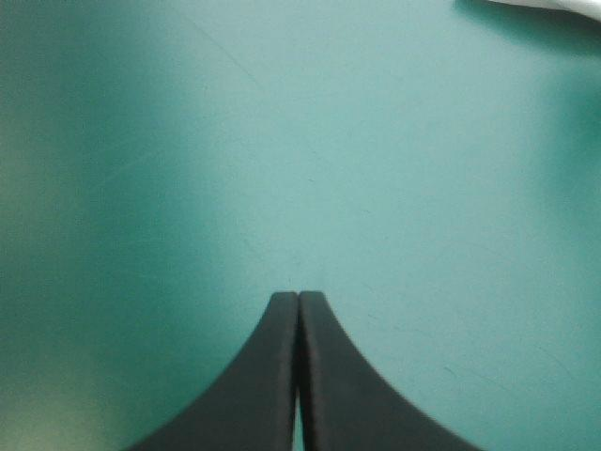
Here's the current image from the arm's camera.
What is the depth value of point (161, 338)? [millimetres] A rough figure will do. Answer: Depth: 302 mm.
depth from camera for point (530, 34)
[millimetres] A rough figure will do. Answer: Close to 416 mm.
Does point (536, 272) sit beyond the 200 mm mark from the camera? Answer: Yes
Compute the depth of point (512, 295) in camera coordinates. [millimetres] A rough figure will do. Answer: Estimated at 335 mm.
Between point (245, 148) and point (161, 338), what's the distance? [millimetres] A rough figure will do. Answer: Estimated: 147 mm.
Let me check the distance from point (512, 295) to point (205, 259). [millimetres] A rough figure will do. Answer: Around 219 mm, point to point.
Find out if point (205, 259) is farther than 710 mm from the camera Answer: No
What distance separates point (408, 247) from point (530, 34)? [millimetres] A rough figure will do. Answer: Approximately 234 mm.
